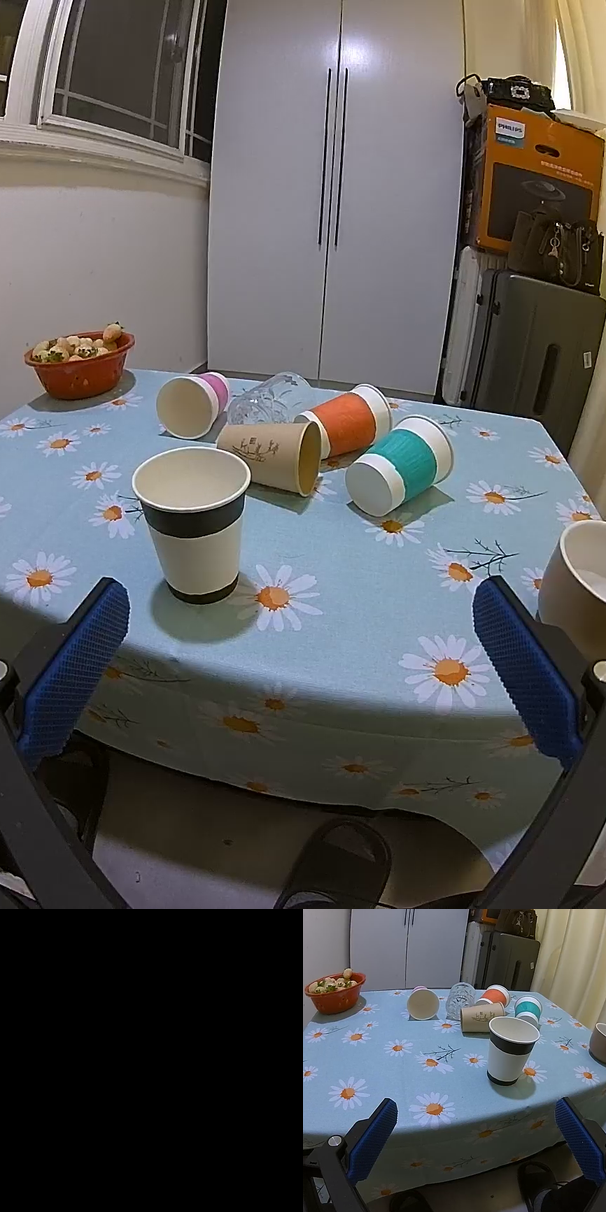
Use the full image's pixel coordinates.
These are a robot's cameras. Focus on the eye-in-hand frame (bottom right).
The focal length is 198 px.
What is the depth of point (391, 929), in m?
1.307
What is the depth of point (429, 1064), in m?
0.325
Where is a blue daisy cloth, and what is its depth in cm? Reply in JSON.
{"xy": [380, 1061], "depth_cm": 31.2}
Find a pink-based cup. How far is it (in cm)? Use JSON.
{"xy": [422, 1003], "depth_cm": 43.4}
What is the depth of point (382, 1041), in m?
0.358
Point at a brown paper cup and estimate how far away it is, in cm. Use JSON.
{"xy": [481, 1020], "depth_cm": 40.3}
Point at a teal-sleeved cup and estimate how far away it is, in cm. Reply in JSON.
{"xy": [527, 1010], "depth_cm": 44.4}
